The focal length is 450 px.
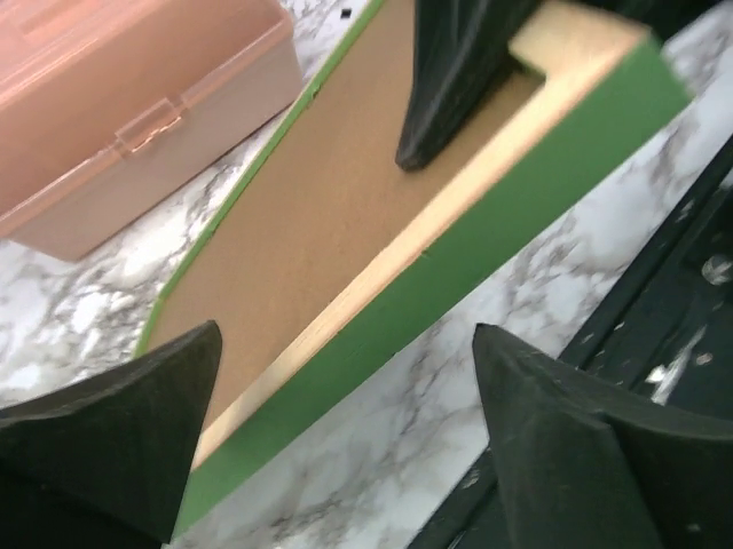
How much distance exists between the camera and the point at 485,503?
0.09 metres

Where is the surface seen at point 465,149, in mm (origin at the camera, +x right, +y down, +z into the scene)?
(29, -39, 135)

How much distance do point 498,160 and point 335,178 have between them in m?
0.13

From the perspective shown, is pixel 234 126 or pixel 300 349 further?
pixel 234 126

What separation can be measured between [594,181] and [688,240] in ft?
1.51

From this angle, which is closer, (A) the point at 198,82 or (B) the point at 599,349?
(B) the point at 599,349

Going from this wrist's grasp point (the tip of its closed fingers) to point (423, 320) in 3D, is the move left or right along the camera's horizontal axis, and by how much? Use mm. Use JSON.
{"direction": "right", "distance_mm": 21}

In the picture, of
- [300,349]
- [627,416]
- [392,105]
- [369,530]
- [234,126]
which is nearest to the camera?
[627,416]

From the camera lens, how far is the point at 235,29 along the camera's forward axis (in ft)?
1.63

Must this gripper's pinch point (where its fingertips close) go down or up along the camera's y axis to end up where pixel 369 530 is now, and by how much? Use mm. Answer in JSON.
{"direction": "down", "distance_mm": 212}

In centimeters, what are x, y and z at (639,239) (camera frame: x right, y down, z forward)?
(28.9, -4.3, 47.5)

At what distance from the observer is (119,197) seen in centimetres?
54.8

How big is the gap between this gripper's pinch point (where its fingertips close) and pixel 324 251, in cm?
5.1

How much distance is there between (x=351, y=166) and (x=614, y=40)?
0.14 meters

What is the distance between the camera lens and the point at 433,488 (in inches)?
16.32

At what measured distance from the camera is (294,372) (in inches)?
4.94

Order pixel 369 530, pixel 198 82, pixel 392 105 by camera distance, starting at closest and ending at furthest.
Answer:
pixel 392 105 < pixel 369 530 < pixel 198 82

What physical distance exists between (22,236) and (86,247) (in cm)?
7.9

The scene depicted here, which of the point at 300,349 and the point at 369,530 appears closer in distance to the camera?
the point at 300,349

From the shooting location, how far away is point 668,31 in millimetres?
122

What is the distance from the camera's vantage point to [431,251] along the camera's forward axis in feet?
0.35

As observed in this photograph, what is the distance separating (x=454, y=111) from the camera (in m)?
0.14

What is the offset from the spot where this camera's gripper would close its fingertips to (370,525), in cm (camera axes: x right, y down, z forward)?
(0.7, 20.8, 26.2)

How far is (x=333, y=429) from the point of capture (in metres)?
0.45

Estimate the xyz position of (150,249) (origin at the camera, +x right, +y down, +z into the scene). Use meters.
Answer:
(-0.282, -0.039, 0.575)
